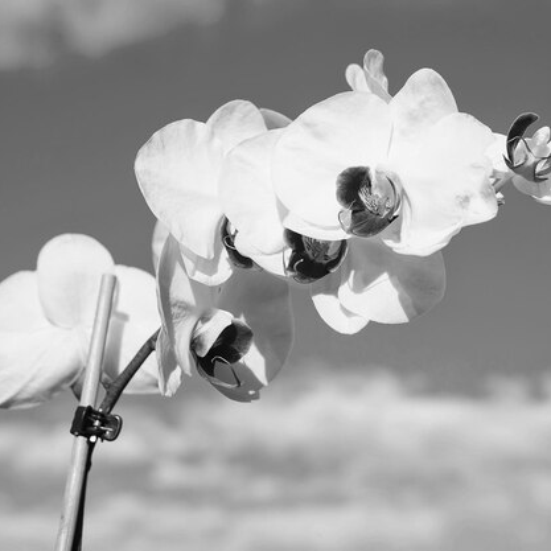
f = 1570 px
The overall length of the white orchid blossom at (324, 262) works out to 0.094 m.
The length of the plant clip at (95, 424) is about 0.020 m.
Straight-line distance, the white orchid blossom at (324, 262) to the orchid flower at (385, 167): 0.045 m.
